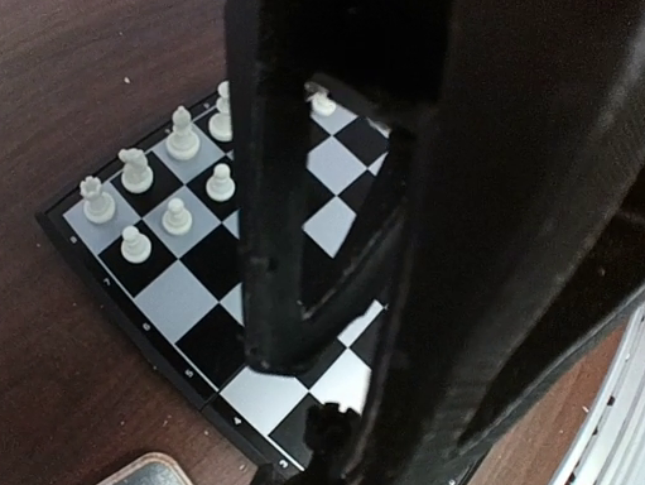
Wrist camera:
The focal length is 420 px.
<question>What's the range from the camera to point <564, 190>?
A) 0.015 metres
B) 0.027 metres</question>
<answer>B)</answer>
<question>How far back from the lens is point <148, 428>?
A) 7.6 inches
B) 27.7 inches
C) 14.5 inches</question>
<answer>A)</answer>
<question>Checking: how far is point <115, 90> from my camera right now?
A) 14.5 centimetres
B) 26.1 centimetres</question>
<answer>B)</answer>
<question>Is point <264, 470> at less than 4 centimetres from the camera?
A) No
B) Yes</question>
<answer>A)</answer>
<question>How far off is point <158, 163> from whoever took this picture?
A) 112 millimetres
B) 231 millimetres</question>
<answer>B)</answer>
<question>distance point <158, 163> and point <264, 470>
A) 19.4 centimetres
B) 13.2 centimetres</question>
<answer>A)</answer>
